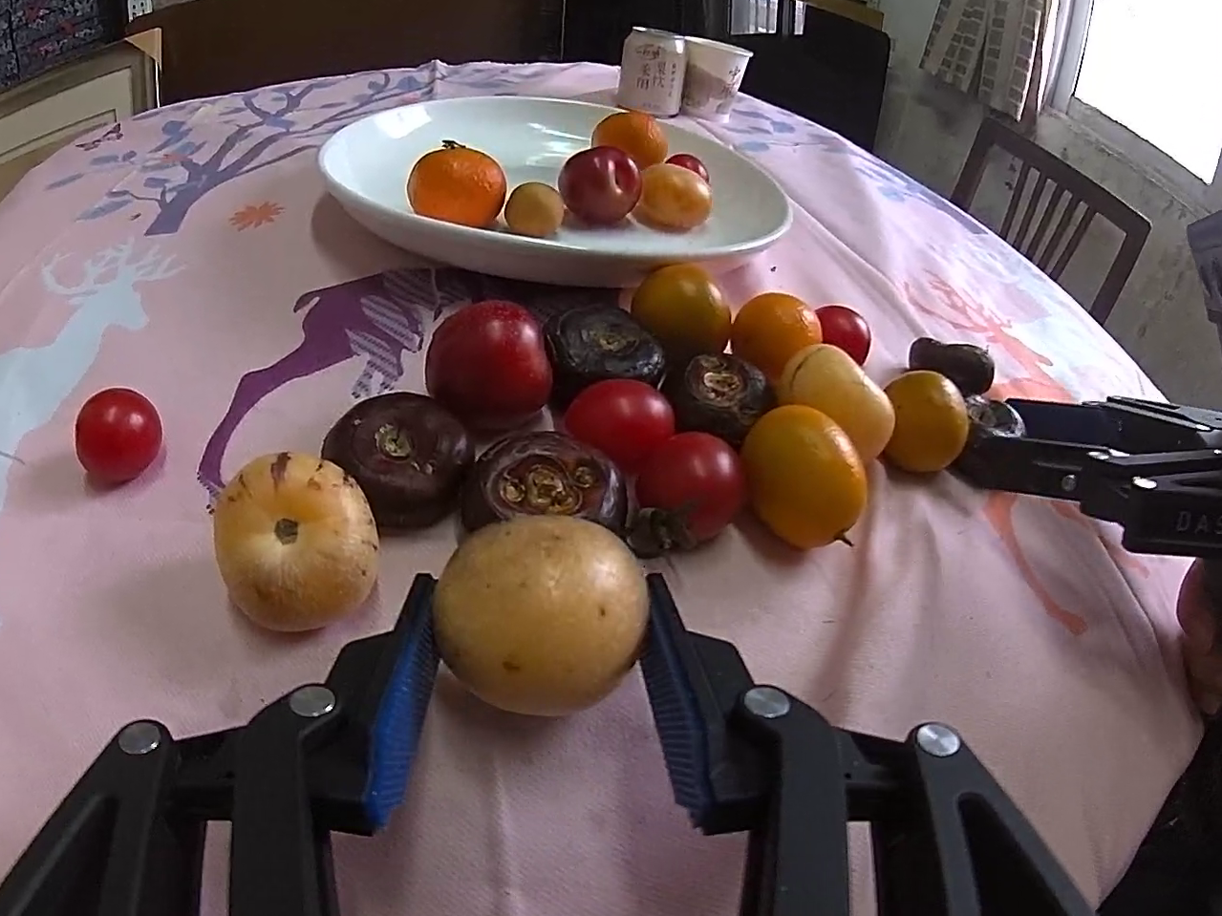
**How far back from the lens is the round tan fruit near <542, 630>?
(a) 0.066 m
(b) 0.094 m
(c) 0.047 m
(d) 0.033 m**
(b) 0.094 m

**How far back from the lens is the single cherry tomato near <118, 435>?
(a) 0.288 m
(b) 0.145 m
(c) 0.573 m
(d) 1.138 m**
(b) 0.145 m

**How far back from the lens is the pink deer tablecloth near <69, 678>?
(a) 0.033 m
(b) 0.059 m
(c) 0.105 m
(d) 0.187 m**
(c) 0.105 m

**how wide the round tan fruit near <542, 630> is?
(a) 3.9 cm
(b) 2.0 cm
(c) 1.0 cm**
(a) 3.9 cm

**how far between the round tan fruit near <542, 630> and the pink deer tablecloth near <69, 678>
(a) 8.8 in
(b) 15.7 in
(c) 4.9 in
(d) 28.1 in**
(c) 4.9 in

